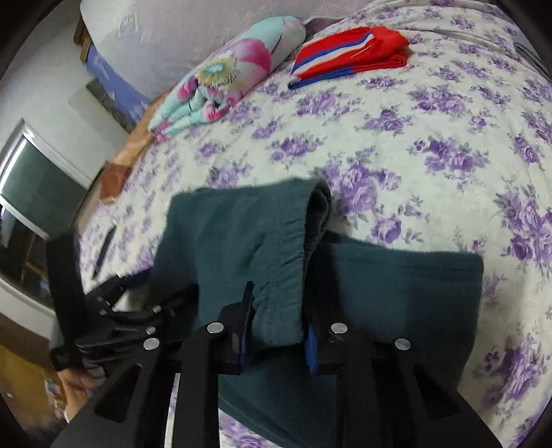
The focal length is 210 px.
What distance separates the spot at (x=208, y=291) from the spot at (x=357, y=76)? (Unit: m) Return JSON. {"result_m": 0.344}
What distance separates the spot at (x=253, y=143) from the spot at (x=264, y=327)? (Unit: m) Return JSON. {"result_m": 0.240}
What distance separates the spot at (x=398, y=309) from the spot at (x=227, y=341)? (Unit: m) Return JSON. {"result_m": 0.086}
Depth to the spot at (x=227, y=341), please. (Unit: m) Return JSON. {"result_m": 0.074}
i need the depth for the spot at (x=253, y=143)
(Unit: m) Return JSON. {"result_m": 0.266}
